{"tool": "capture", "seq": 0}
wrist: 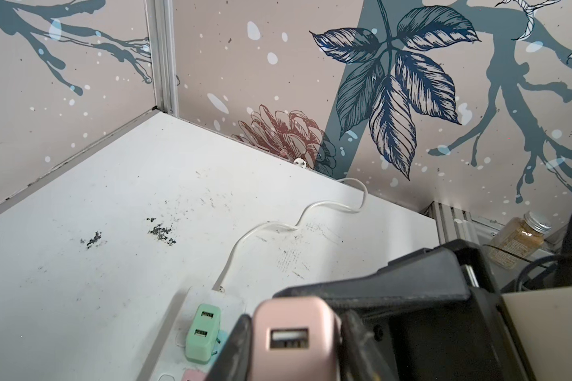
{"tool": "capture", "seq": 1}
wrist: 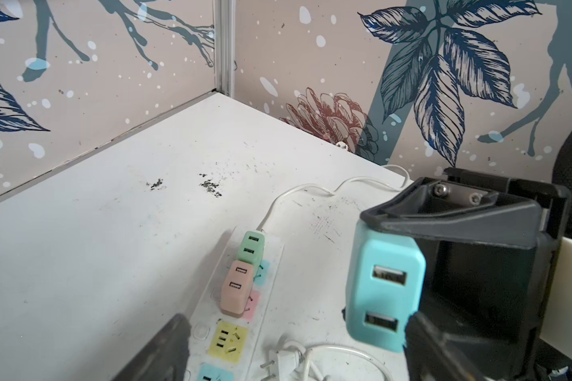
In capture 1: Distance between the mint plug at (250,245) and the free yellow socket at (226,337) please distance from the mint plug at (250,245) to the free yellow socket at (226,337) is roughly 3.7 inches
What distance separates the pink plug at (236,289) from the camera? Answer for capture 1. The pink plug at (236,289) is at a depth of 11.4 inches.
